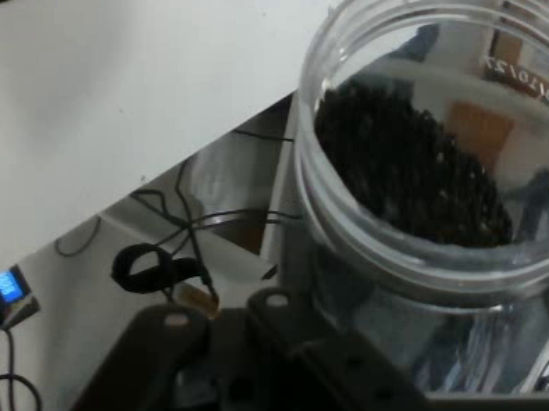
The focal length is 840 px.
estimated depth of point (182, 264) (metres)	0.67
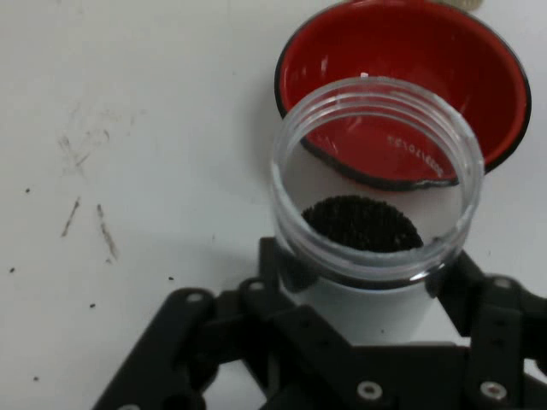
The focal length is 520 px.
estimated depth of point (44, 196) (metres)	0.35
